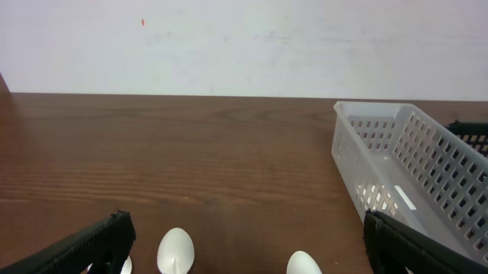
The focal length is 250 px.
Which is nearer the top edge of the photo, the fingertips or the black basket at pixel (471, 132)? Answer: the black basket at pixel (471, 132)
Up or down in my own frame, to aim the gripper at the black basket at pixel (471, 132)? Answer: down
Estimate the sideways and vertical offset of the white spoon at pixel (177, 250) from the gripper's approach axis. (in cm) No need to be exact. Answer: left by 7 centimetres and down by 15 centimetres
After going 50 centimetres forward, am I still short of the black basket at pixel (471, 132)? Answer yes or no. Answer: no
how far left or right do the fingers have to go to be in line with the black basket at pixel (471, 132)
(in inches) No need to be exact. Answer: right by 13 inches
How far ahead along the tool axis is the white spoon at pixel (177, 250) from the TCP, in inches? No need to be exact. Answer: approximately 4 inches
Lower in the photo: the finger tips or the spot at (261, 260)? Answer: the spot at (261, 260)
